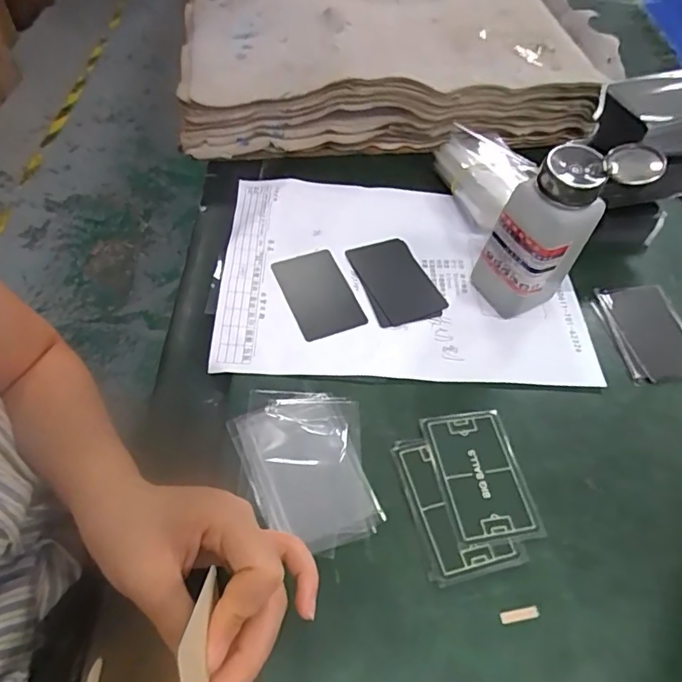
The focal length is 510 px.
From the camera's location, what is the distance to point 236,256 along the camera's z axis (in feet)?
1.42

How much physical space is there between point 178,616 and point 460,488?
0.19 metres

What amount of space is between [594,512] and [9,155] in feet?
6.10

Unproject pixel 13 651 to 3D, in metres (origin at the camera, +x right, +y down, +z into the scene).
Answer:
(-0.190, 0.180, 0.290)

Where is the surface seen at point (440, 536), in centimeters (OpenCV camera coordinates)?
(6.2, 12.1, 31.7)

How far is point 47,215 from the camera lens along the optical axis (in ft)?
4.91

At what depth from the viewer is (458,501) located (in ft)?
1.08

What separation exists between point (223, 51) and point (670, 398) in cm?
50.8

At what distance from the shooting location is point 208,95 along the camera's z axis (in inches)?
18.30

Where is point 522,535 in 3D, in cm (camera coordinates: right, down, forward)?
(11.3, 12.1, 32.1)

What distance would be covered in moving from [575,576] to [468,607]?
7.0 cm

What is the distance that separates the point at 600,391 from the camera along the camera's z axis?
15.26 inches

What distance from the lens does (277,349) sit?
1.272 feet

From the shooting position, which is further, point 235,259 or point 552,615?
point 235,259

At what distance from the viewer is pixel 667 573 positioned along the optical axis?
31.4 centimetres

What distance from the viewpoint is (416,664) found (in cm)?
27.6

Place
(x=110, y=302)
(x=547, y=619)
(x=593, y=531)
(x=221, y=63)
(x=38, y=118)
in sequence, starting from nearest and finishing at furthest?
(x=547, y=619) < (x=593, y=531) < (x=221, y=63) < (x=110, y=302) < (x=38, y=118)

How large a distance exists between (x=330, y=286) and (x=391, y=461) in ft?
0.53

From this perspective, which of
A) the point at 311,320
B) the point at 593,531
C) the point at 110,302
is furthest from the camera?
the point at 110,302

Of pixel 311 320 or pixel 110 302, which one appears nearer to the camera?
pixel 311 320

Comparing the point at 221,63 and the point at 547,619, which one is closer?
the point at 547,619

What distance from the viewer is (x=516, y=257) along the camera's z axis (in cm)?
37.8

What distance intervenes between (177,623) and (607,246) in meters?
0.46
